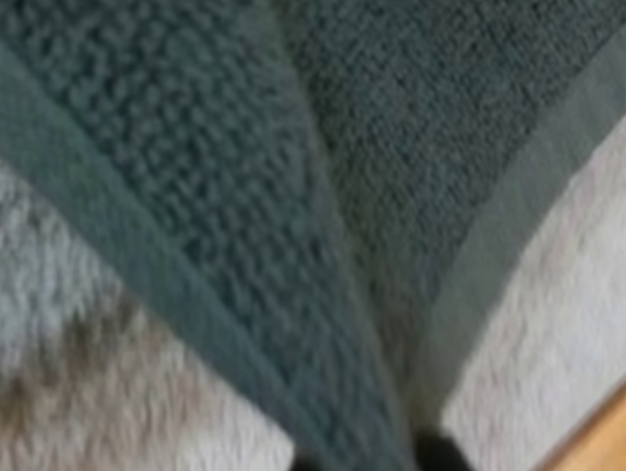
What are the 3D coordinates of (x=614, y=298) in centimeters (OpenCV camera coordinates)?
(7.1, 1.5, 21.3)

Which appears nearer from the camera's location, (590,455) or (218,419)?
(218,419)

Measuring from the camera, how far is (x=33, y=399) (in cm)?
13.8

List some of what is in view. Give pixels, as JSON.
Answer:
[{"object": "towel", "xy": [287, 142]}]

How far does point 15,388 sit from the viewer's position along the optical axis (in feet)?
0.447

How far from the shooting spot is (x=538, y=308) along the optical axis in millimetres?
199

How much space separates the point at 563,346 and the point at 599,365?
0.016 m

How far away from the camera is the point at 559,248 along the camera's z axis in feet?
0.647

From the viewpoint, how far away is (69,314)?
0.138 meters

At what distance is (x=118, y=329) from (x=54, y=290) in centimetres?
1.3

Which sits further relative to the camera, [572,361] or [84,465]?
[572,361]

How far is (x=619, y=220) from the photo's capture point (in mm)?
206

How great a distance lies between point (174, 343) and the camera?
14.9cm

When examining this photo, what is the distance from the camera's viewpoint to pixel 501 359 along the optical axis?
0.196 metres

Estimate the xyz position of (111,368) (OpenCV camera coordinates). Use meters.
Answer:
(-0.032, 0.021, 0.144)

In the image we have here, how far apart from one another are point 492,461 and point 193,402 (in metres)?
0.081
